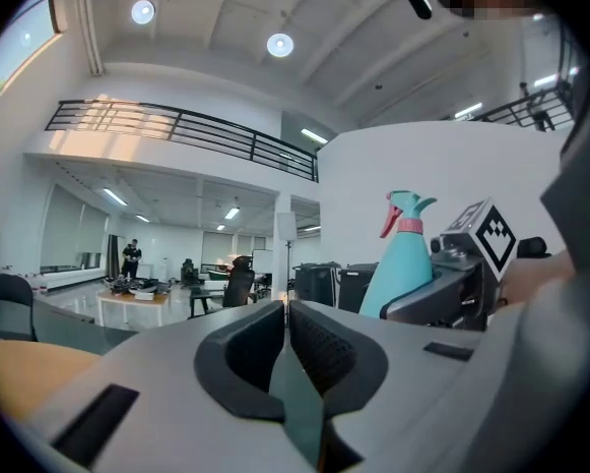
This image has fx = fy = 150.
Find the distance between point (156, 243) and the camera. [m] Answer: Around 4.56 meters.
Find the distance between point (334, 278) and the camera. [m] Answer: Around 2.01 meters.
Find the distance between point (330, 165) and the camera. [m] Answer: Around 2.89 meters.
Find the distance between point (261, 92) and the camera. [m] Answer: Around 2.53 meters.
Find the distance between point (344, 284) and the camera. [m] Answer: Around 1.55 meters.
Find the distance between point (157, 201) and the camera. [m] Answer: Around 3.13 meters.
